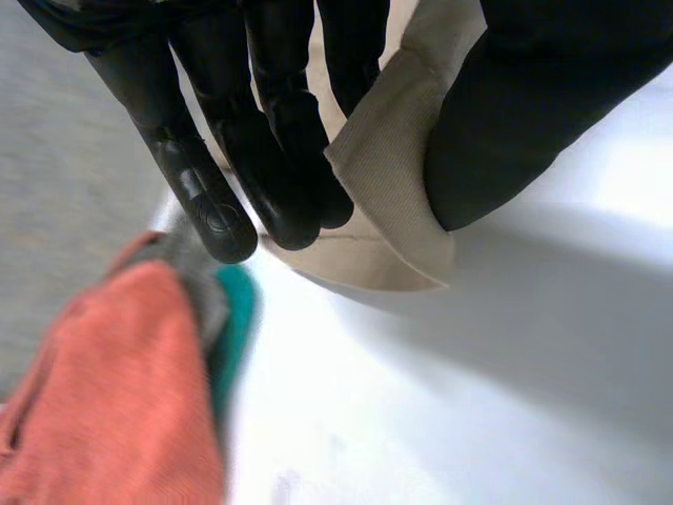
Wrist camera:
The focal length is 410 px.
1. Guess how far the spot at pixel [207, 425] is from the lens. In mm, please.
About 285 millimeters.
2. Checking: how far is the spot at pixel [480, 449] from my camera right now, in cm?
The spot at pixel [480, 449] sits about 17.5 centimeters away.
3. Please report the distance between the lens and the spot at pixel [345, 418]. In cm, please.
Close to 23.3 centimeters.
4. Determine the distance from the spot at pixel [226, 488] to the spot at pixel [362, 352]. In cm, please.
Somewhere around 14.5 centimeters.
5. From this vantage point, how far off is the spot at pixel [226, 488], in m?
Approximately 0.284 meters.
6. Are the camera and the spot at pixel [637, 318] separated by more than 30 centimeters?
no
